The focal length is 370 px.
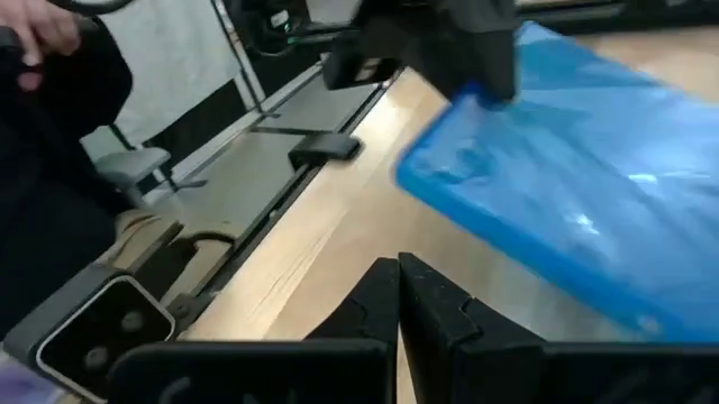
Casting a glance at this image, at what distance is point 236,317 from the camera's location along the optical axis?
0.191 meters

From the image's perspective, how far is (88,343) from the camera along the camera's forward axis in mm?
148

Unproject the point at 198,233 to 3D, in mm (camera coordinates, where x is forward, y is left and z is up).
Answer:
(213, 96, -19)

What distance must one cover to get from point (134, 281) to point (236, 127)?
2.412 metres

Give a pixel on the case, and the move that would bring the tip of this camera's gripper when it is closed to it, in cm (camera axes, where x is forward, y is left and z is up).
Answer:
(573,190), offset (1.9, -6.4, 2.3)

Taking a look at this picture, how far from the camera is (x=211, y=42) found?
2210 millimetres

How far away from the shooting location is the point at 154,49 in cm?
192.1

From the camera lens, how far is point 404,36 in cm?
18.8

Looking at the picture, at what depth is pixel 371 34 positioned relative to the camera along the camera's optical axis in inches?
7.85

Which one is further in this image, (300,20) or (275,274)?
(300,20)

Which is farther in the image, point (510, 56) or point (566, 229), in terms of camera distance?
point (510, 56)

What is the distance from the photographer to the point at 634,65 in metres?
0.297

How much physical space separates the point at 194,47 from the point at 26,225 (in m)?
1.918

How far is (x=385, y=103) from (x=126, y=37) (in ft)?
6.622

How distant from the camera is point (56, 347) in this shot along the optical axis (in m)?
0.139

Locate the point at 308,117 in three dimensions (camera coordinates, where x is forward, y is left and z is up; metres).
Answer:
(2.322, 0.342, 0.540)

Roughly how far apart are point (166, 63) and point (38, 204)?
68.42 inches

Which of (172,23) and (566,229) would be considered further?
(172,23)
